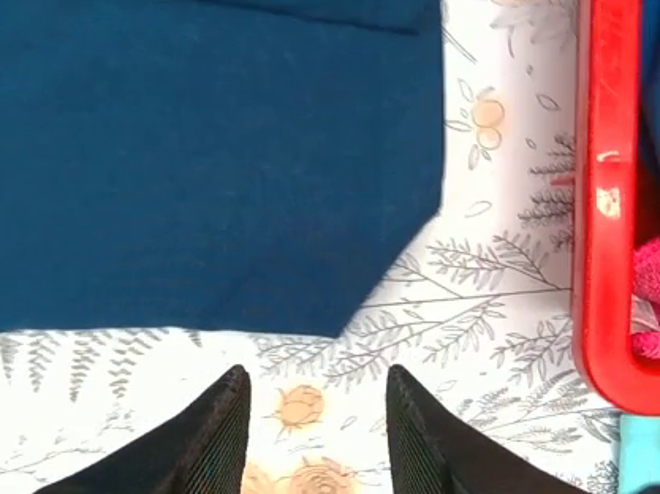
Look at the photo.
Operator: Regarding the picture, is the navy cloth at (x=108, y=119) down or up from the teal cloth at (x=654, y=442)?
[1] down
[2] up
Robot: 2
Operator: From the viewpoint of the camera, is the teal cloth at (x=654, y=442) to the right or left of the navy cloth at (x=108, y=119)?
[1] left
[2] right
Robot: 2
